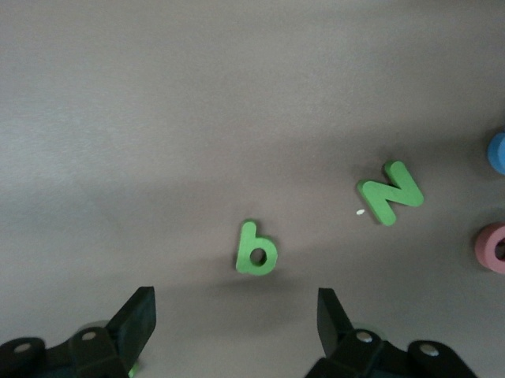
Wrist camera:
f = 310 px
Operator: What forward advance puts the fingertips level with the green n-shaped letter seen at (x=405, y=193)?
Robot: 2.6 centimeters or so.
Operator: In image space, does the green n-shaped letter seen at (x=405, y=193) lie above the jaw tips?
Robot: Yes.
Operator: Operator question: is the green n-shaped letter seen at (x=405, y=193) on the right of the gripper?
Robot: yes
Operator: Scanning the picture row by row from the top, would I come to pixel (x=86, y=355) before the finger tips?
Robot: No.
